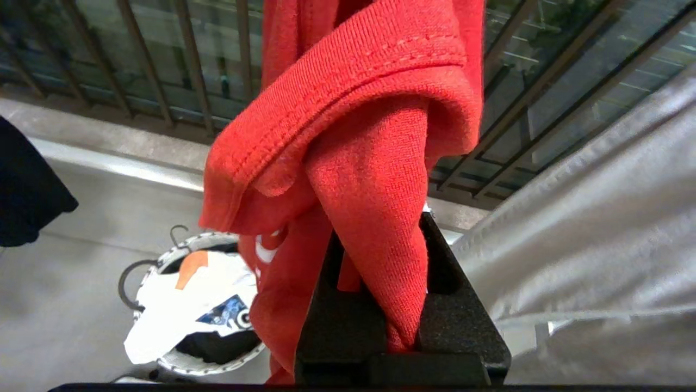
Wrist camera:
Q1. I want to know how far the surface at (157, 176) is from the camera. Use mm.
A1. 1134 millimeters from the camera.

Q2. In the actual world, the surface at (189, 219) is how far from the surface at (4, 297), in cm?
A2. Looks like 54.7 centimeters.

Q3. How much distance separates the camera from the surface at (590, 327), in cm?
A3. That's 48.0 centimeters.

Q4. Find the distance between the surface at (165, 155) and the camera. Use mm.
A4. I'd estimate 1035 millimeters.

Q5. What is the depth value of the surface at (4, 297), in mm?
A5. Its depth is about 1017 millimeters.

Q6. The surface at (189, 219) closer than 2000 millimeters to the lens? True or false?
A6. True.

